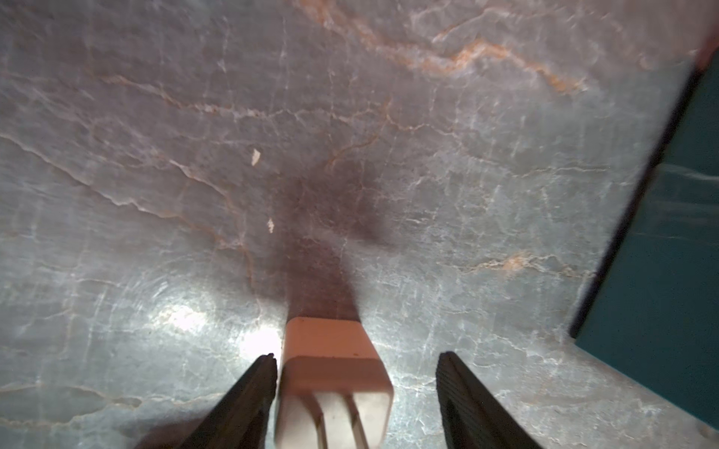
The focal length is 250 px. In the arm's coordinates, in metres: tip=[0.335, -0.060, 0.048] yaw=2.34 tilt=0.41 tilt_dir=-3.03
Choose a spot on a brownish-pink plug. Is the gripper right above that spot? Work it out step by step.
Brownish-pink plug: pixel (334, 373)
Going straight down, the gripper lands at: (357, 364)
Error right in the picture: about -0.009 m
Error up in the picture: about 0.001 m
Picture right, in the arm's axes = (cos(yaw), sin(yaw)) = (cos(2.34), sin(2.34)) = (-0.696, 0.718)
Picture up, in the arm's axes = (-sin(yaw), cos(yaw)) = (-0.718, -0.696)
Move = error right * picture right + error up * picture up = -0.009 * (-0.696, 0.718) + 0.001 * (-0.718, -0.696) = (0.006, -0.007) m
New position = tip + move = (0.335, -0.060) + (0.006, -0.007) = (0.341, -0.067) m
Distance to move = sqrt(0.006^2 + (-0.007)^2) = 0.009 m
Lined up (within 0.02 m)? 0.009 < 0.02, so yes
